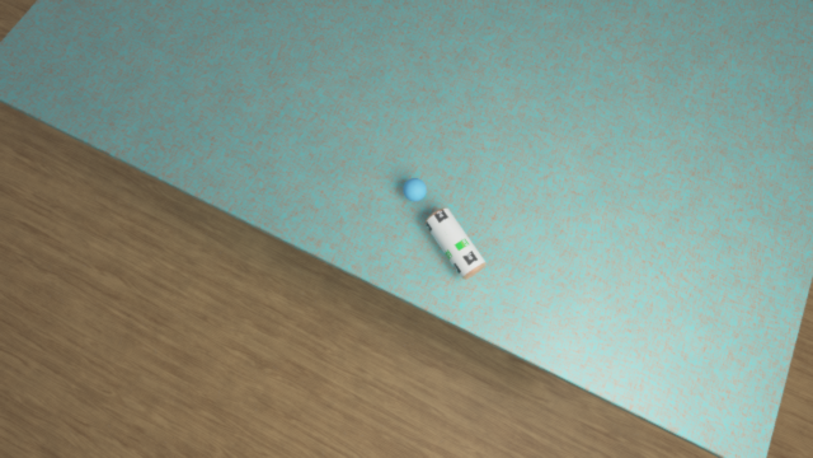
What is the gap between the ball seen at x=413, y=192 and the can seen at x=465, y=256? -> ~0.043 m
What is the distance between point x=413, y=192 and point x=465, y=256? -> ~0.160 m
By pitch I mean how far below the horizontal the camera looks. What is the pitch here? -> ~72°
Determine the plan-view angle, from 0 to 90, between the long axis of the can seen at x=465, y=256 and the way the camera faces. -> ~32°
